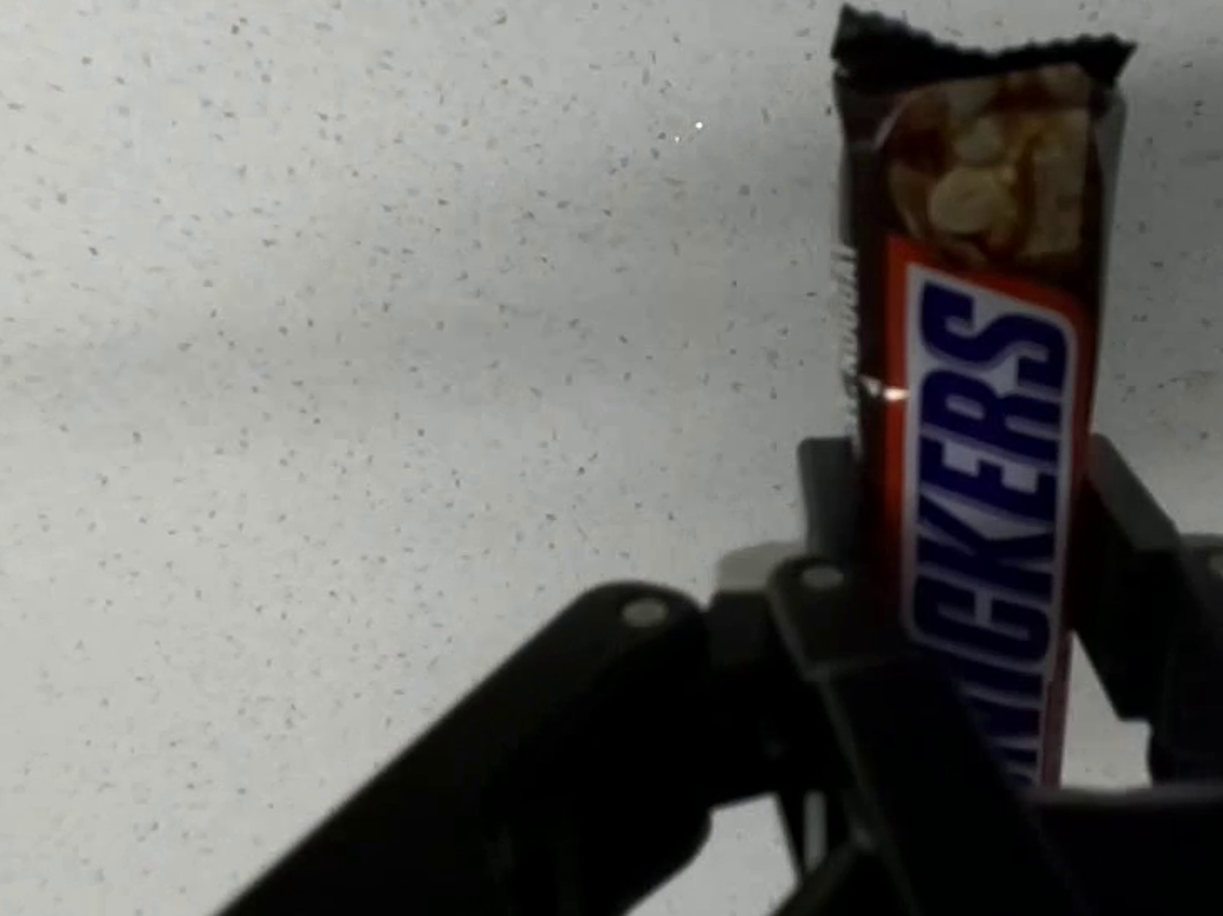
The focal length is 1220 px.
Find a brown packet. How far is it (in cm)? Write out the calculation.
Location: (980, 128)
Opposite edges: (844, 386), (1089, 410)
Size in the image = √((1089 − 844)² + (410 − 386)²) = 246 px
Physical size ≈ 2.8 cm
Depth = focal length × physical size / size in the image = 1220 × 2.8 / 246 = 13.9 cm
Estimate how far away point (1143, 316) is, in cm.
37.4
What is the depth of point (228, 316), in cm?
36.8
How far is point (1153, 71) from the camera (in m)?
0.343
